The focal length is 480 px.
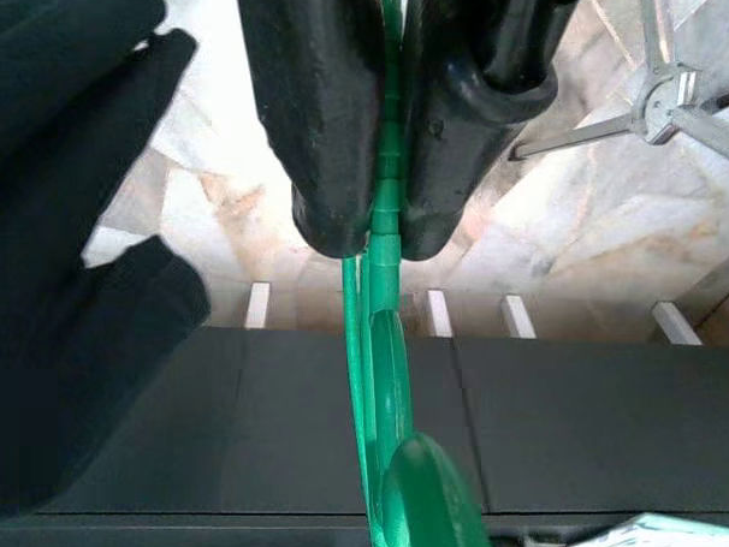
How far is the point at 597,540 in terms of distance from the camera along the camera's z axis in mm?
646

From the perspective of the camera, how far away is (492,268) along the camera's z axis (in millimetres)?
1052

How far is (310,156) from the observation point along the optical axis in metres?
0.06

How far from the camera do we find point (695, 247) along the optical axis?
3.410 ft

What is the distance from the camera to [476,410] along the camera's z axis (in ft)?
2.48

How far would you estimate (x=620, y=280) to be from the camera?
3.608ft

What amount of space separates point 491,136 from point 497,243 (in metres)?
0.98

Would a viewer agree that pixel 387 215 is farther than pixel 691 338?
No

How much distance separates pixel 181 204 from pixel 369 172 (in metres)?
0.90

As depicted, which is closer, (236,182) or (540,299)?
(236,182)

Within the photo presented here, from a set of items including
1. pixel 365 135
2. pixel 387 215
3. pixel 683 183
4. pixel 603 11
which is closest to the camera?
pixel 365 135

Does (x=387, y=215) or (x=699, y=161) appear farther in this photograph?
(x=699, y=161)

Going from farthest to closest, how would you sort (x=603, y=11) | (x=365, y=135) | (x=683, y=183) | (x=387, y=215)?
(x=683, y=183) > (x=603, y=11) > (x=387, y=215) > (x=365, y=135)

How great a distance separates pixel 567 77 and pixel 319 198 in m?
0.85

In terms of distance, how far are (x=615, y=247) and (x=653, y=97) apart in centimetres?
57.5

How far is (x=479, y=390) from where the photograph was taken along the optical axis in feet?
2.60

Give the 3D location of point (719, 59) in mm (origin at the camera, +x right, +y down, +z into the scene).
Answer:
(571, -344, 777)

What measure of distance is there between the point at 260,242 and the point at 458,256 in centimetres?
41.3

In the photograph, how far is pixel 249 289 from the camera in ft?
3.44

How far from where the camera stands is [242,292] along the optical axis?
3.468ft

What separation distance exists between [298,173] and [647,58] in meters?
0.60

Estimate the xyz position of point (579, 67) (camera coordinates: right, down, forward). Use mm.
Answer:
(345, -331, 777)

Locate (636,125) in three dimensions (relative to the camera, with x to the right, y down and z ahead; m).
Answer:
(0.317, -0.172, 0.560)
